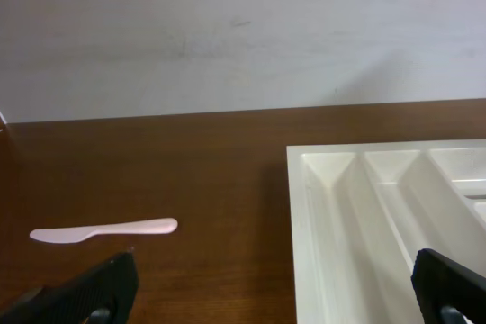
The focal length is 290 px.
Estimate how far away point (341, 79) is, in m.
0.593
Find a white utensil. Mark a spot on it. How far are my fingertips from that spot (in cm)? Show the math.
Where the fingertips would meet: at (274, 266), depth ≈ 9.5 cm
White utensil: at (163, 225), depth ≈ 34.0 cm
Forward = object depth - fingertip depth = 34.0 - 9.5 = 24.5 cm
Right of the fingertips ≈ -13.3 cm
Down from the fingertips ≈ 3.9 cm
Distance = √(forward² + right² + down²) = √(24.5² + (-13.3)² + 3.9²) = 28.1 cm
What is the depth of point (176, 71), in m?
0.571
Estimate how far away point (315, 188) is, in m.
0.379
